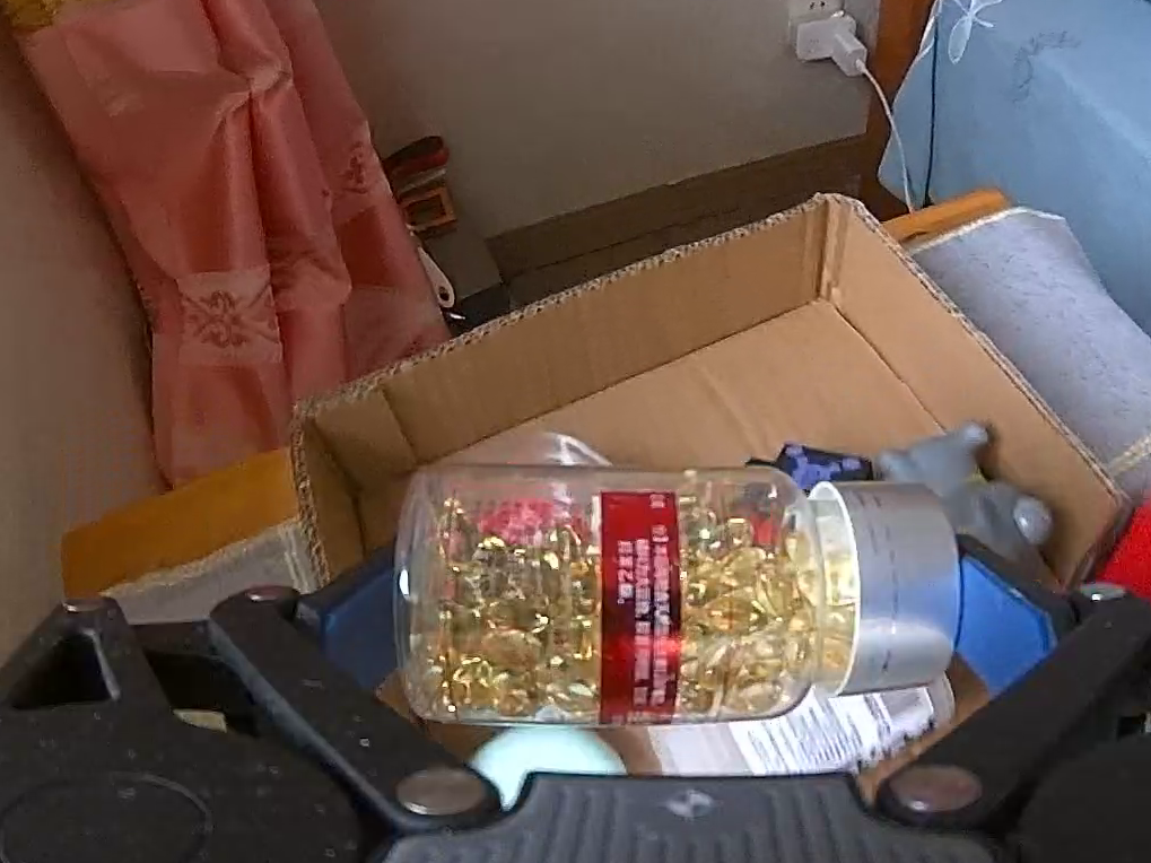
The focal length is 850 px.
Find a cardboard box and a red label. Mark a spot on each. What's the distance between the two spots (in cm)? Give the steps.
Cardboard box: at (795, 327), depth ≈ 39.5 cm
Red label: at (638, 628), depth ≈ 11.6 cm
Gap across the image ≈ 7.5 cm
Depth gap = 39.5 - 11.6 = 27.9 cm
Distance = √(gap across the image² + depth gap²) = √(7.5² + 27.9²) = 28.9 cm
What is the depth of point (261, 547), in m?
0.333
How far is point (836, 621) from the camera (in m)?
0.122
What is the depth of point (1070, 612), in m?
0.099
